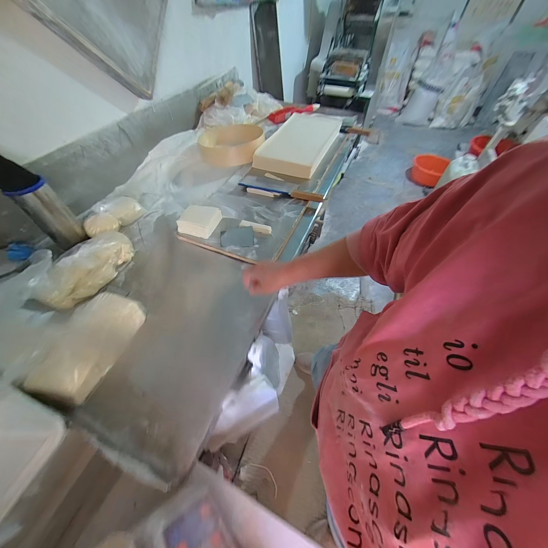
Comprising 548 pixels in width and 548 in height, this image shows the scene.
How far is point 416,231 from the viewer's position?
279 millimetres

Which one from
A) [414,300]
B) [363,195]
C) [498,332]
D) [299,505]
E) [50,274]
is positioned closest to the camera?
[498,332]

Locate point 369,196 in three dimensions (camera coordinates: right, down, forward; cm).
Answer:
(103.9, -84.2, 254.1)

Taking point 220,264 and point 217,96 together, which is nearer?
point 220,264

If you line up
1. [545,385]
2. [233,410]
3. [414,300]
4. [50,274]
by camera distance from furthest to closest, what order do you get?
1. [50,274]
2. [233,410]
3. [414,300]
4. [545,385]

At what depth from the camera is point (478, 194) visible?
0.175 meters

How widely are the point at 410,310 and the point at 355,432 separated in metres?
0.148

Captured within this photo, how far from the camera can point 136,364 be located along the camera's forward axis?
20.66 inches

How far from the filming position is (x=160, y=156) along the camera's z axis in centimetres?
104.2

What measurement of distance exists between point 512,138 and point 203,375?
2.775 meters

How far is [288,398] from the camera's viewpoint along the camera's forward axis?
1201mm

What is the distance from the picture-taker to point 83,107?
0.765 meters

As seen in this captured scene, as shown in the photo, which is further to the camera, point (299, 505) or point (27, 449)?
point (299, 505)

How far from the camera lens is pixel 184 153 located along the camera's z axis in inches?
41.68

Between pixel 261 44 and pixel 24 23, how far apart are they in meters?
1.701

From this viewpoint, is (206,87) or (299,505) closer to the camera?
(299,505)

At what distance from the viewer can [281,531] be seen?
0.389 meters

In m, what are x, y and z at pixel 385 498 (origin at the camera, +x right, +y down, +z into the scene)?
(0.092, 0.185, 0.193)

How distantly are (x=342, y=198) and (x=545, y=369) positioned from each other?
258.1 centimetres

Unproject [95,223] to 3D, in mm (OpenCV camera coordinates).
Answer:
(-563, -160, 736)

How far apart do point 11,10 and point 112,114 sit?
29.4 cm

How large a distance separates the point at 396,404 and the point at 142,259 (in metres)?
0.755

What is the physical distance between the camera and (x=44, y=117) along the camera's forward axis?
704mm
